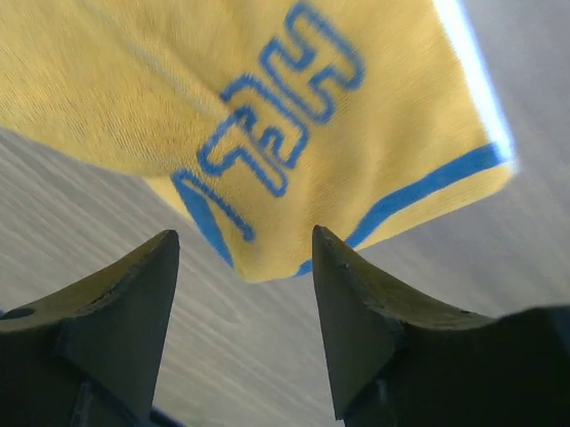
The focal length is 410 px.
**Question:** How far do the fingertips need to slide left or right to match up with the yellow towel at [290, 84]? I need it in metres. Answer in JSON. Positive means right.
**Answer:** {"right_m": 0.02}

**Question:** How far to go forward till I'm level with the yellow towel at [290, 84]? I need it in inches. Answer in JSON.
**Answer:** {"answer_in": 3}

